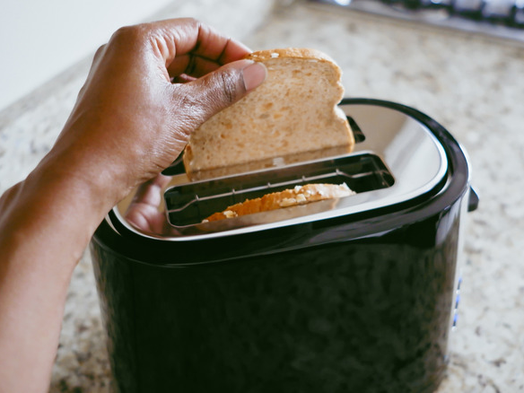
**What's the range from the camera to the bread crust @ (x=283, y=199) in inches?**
18.9 inches

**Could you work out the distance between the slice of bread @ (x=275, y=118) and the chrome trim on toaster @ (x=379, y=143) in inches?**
3.0 inches

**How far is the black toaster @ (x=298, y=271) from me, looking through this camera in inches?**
17.8 inches

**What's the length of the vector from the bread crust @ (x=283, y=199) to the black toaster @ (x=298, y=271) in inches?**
2.0 inches

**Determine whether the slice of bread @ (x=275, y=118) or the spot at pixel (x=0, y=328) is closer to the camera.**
the spot at pixel (x=0, y=328)

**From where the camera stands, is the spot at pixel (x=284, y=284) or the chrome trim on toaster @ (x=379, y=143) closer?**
the spot at pixel (x=284, y=284)

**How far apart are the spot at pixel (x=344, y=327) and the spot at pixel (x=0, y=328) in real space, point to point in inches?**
8.0 inches

